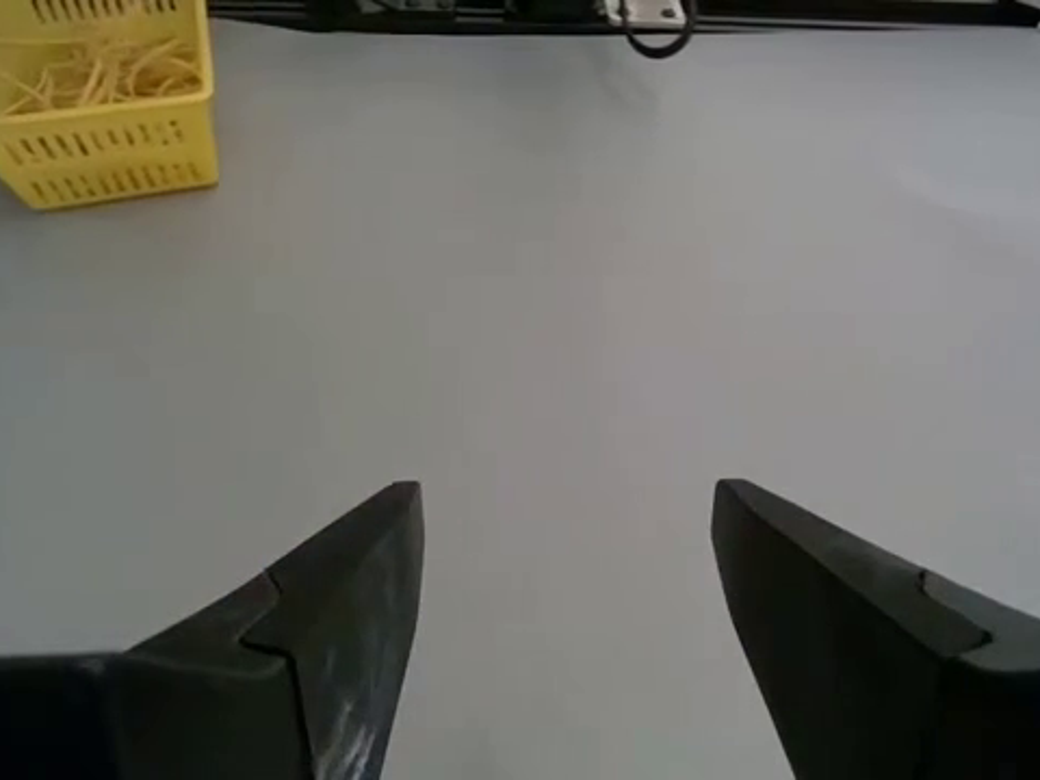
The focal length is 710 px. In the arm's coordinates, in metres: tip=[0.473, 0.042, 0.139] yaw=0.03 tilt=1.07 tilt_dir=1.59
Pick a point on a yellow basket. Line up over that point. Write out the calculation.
Yellow basket: pixel (87, 157)
Where the gripper would land: (529, 745)
Offset right in the picture ≈ -0.202 m
Offset up in the picture ≈ 0.233 m
Picture right, in the arm's axes = (cos(yaw), sin(yaw)) = (cos(0.03), sin(0.03)) = (1.000, 0.030)
Picture up, in the arm's axes = (-sin(yaw), cos(yaw)) = (-0.030, 1.000)
Move = offset right × picture right + offset up × picture up = -0.202 × (1.000, 0.030) + 0.233 × (-0.030, 1.000) = (-0.209, 0.227) m
Target = tip + move = (0.473, 0.042) + (-0.209, 0.227) = (0.264, 0.269) m
Length of the move = √((-0.209)² + 0.227²) = 0.309 m
Lined up before the move (within 0.02 m)? 0.309 ≥ 0.02, so no
